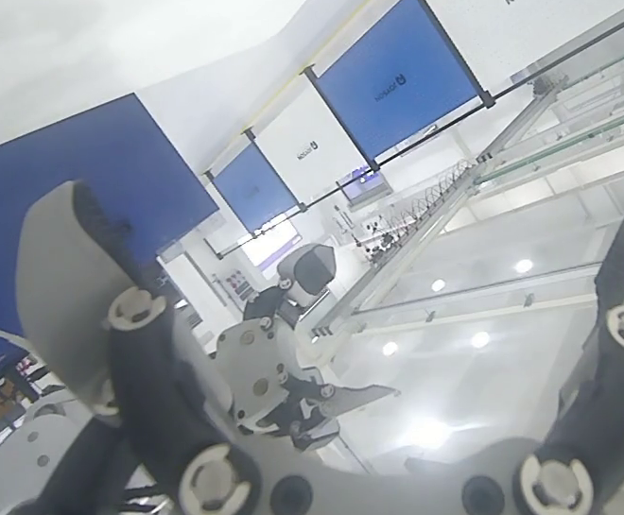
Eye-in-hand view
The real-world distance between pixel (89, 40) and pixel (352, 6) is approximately 3.260 meters.
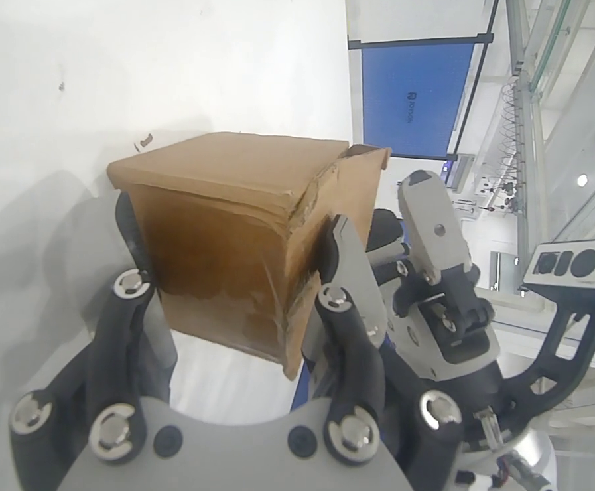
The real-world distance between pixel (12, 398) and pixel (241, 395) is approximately 0.244 meters.
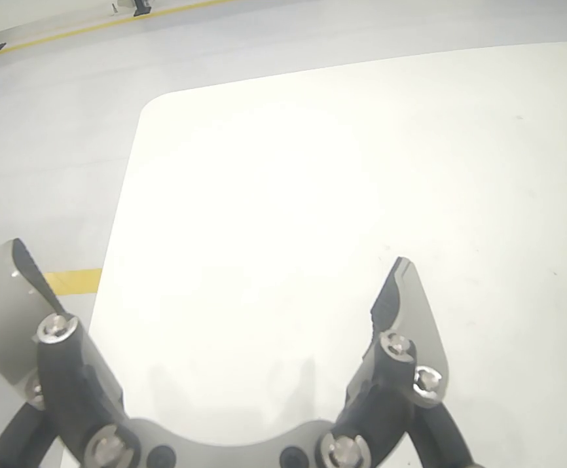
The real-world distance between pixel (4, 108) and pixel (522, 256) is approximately 2.783 meters.
